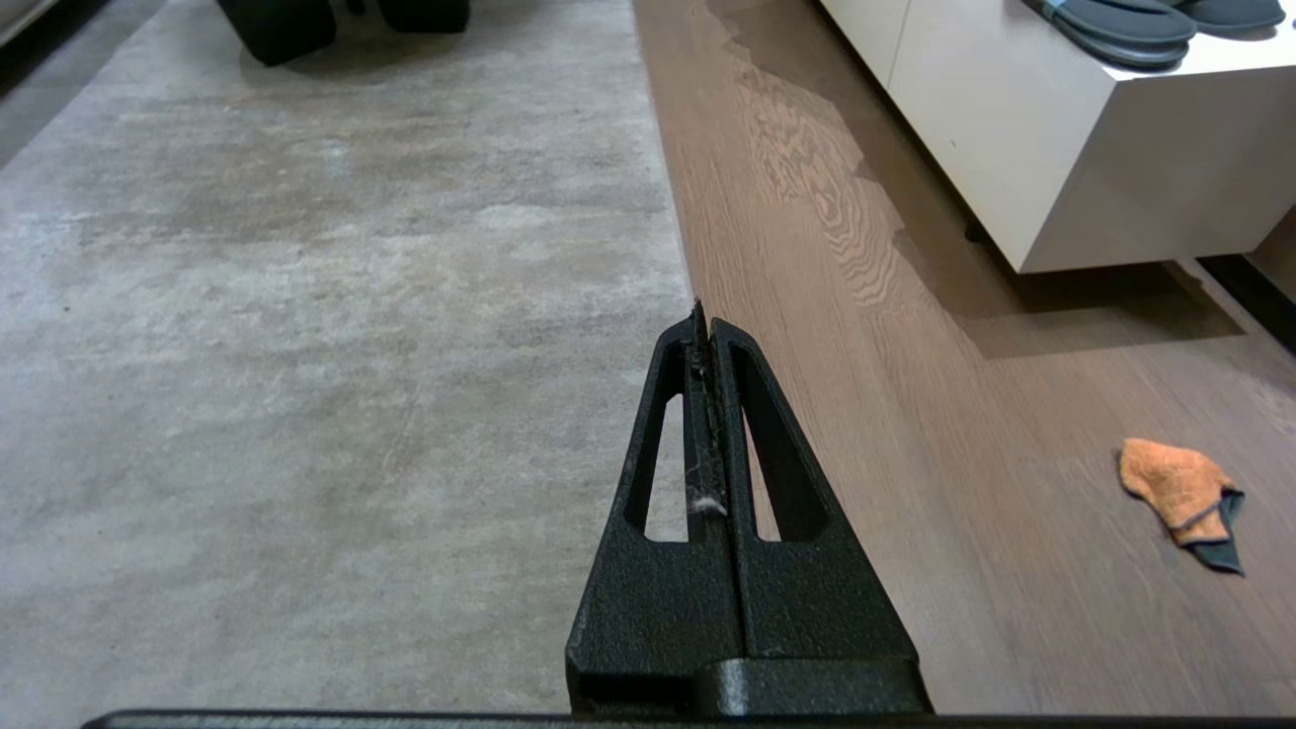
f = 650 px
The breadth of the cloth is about 3.8 inches.
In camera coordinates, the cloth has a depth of 31.3 inches.
